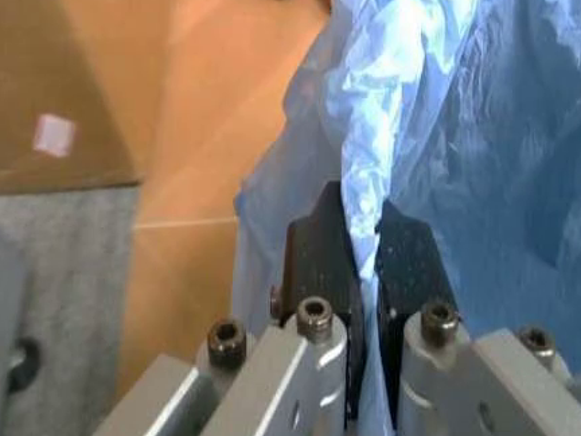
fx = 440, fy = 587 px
From the viewpoint of this shot, is pixel <238, 163> under 80 cm away?
yes

Check if pixel <55, 394> is closer to camera than pixel <160, 226>.
yes

what depth is pixel <42, 51> at
I need it in cm. Use a full sentence.
Looking through the camera, pixel <42, 51> is about 37.2 cm away.

I'd like to know the distance between pixel <160, 226> and pixel <221, 253>. I need it in cm. Use a full sentence.
The actual distance between pixel <160, 226> and pixel <221, 253> is close to 7.3 cm.

What's the depth of pixel <221, 253> in this frame in cm? Use a full sentence.
The depth of pixel <221, 253> is 48.0 cm.

For this image, determine the depth of pixel <420, 133>. I need it in cm. Use a full sentence.
From where the picture was taken, pixel <420, 133> is about 17.9 cm away.

Checking: how far is pixel <147, 308> from my camera right now in cm? Use a full sentence.
Looking through the camera, pixel <147, 308> is about 45.7 cm away.

